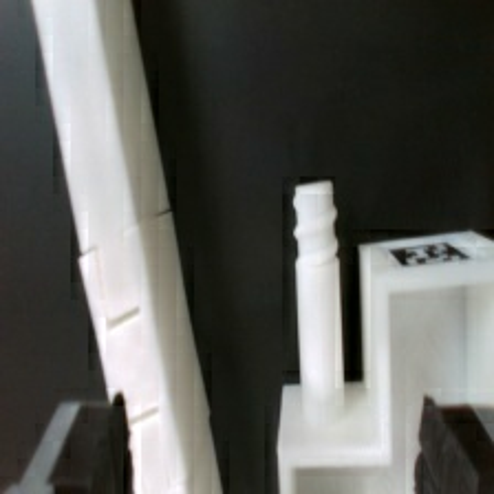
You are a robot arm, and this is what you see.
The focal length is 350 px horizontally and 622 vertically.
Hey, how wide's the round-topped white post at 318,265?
About 0.013 metres.
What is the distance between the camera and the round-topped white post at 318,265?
Its depth is about 0.114 metres.
